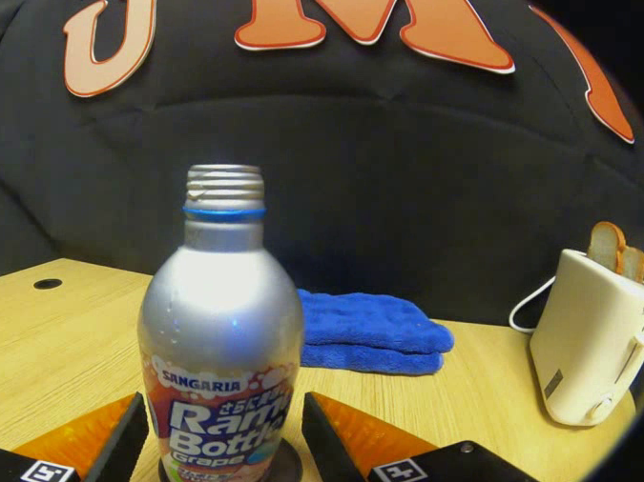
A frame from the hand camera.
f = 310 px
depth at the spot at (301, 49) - 30.4 cm
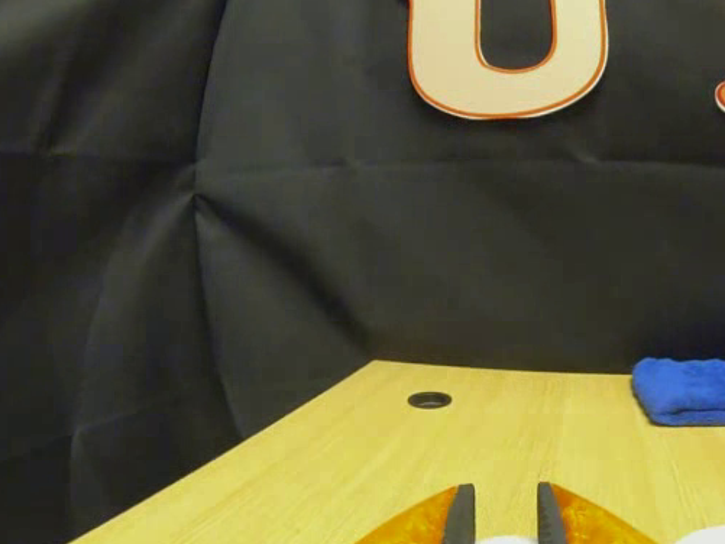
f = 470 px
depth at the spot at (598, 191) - 52.8 cm
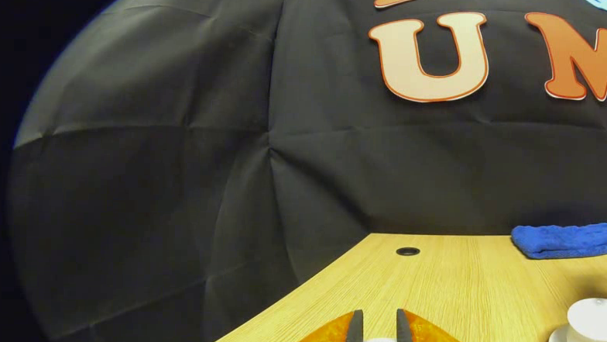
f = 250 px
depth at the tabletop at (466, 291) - 27.6 cm
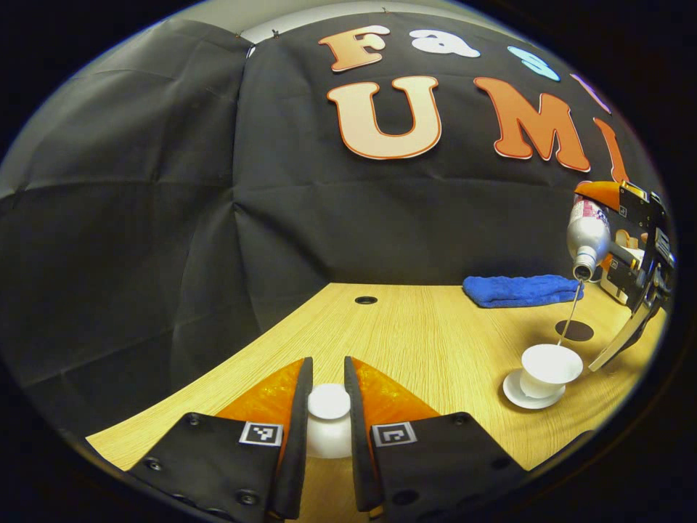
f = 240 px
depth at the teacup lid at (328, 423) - 8.2 cm
